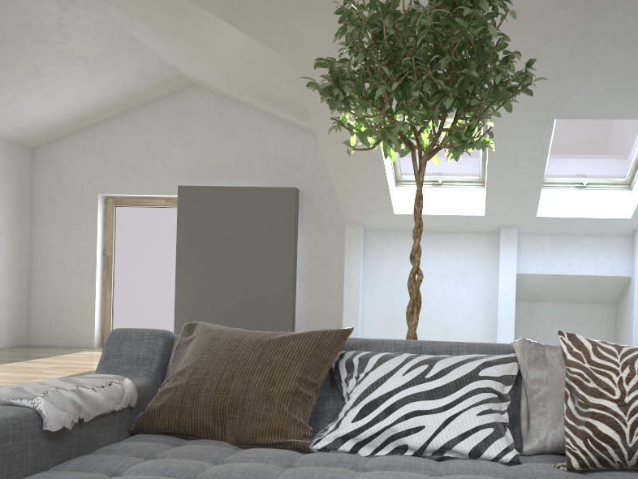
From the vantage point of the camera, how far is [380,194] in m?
8.05

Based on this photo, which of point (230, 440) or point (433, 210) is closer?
point (230, 440)

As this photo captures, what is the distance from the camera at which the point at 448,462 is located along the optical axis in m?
1.73

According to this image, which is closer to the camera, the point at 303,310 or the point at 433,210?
the point at 433,210

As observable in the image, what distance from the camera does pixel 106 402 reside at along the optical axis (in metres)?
1.91

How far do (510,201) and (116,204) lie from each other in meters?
5.74

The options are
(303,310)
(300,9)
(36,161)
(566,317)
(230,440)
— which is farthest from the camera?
(36,161)

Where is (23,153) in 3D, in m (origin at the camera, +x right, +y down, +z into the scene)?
(-4.03, -1.16, 10.66)

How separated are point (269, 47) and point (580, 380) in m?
4.92

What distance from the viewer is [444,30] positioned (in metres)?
2.32

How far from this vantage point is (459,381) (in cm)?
186

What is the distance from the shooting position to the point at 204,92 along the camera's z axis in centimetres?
1038

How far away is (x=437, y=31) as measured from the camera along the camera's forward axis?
7.63 ft

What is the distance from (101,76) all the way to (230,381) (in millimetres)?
8123

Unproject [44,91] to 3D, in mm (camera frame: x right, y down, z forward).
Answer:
(-3261, -1748, 9307)

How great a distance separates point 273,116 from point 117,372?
26.7 feet

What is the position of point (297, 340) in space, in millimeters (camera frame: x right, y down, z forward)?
(-61, 288, 2059)

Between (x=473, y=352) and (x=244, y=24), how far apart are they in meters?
4.45

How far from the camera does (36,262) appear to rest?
10.7 metres

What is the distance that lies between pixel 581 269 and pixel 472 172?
1760mm

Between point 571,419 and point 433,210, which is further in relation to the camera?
point 433,210

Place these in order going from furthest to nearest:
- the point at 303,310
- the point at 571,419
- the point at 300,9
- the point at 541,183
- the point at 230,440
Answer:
the point at 303,310 > the point at 541,183 > the point at 300,9 > the point at 230,440 > the point at 571,419

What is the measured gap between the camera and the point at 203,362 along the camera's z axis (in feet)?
6.75
